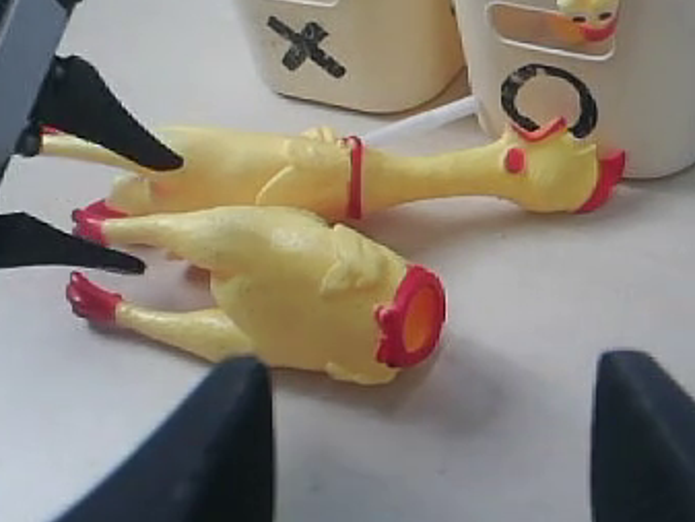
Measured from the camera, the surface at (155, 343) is 23.4 inches away.
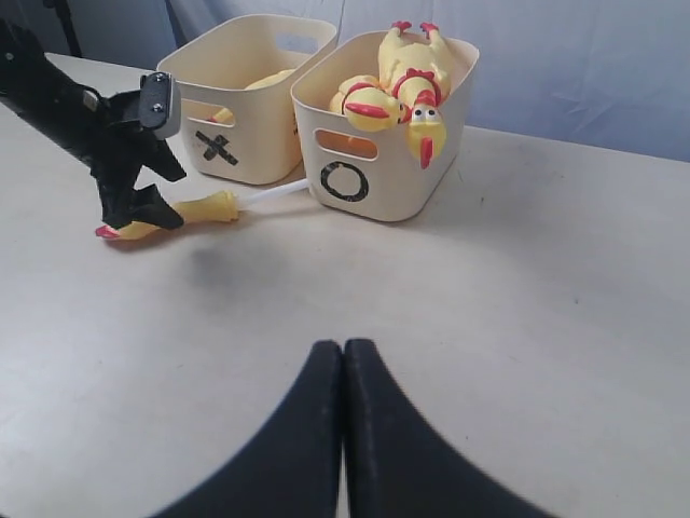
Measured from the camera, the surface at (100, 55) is 57.1 inches away.
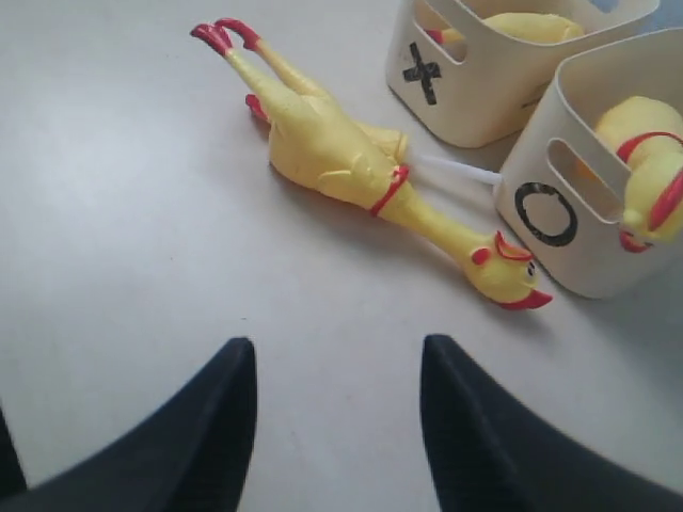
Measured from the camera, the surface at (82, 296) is 15.7 inches away.
